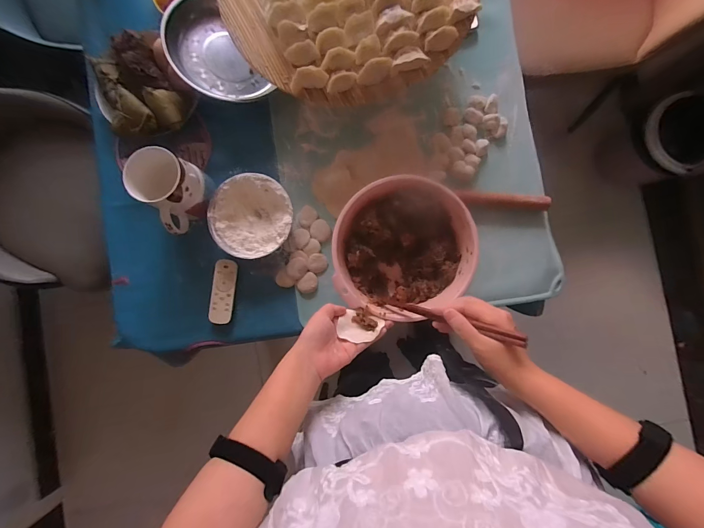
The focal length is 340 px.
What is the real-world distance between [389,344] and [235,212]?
2.480ft

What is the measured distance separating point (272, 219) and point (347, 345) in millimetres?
257

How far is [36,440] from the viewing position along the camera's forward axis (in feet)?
3.831

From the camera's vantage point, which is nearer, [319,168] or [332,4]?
[332,4]

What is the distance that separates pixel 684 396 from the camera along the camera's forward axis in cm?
126.0

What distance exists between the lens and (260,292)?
599mm

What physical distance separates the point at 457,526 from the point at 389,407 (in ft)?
0.624

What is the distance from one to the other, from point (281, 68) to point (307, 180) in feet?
0.576

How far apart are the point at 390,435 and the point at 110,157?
25.56 inches

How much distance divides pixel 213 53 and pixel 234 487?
657mm

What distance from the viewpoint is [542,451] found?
323mm

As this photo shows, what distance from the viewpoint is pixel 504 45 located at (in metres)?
0.617

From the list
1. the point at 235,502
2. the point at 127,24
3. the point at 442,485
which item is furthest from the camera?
the point at 127,24

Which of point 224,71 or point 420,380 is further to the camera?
point 224,71

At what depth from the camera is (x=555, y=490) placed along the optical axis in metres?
0.237

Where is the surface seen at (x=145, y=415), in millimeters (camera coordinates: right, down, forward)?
(-985, 719, 1601)

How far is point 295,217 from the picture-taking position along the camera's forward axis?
0.596 metres

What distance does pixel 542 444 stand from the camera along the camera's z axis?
329 millimetres

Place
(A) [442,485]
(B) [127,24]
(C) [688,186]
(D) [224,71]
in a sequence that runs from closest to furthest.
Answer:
(A) [442,485] < (D) [224,71] < (B) [127,24] < (C) [688,186]

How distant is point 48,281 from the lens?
2.641 feet

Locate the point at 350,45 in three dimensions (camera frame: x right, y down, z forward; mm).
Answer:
(-3, -313, 483)

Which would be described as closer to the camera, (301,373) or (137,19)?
(301,373)

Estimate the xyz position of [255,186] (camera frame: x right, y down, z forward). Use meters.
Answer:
(-0.160, -0.130, 0.559)
